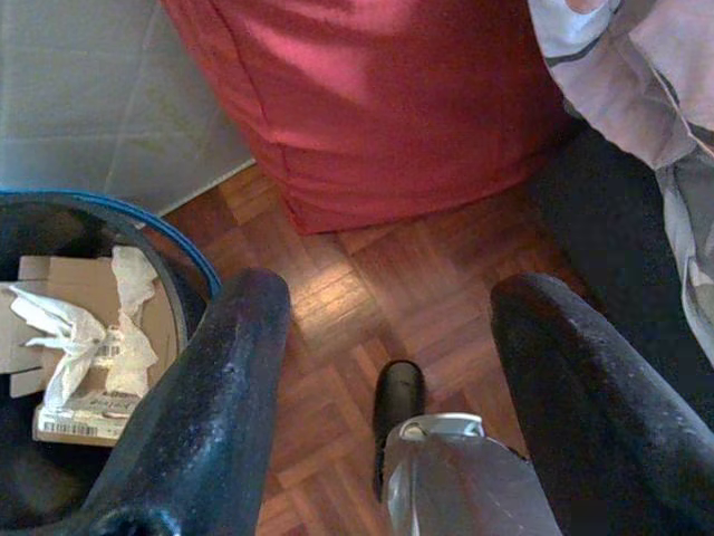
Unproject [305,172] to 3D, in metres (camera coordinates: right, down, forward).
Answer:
(-0.056, -0.099, 0.464)

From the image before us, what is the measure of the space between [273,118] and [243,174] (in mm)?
345

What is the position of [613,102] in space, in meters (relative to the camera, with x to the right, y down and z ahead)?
(0.189, -0.124, 0.329)

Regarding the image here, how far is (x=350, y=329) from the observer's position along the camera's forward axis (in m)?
0.66

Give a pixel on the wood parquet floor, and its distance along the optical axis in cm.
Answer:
(336, 324), 66.2 cm

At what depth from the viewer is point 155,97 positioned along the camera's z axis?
45.7cm

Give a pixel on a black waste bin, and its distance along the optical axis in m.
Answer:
(66, 335), 0.482 m

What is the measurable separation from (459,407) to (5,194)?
1.926ft

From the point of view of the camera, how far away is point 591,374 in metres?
0.07

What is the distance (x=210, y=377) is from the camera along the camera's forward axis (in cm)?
6.3

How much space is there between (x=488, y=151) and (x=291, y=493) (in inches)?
20.75

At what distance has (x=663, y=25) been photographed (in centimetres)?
27.2

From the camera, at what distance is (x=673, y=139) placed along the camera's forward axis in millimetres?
319

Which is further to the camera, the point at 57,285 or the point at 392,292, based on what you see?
the point at 392,292

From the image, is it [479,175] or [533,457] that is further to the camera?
[479,175]

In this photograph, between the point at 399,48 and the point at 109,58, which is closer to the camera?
the point at 399,48

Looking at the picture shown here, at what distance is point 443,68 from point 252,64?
0.503 feet

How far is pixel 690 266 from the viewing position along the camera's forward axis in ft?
1.31

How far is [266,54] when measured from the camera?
30.0cm
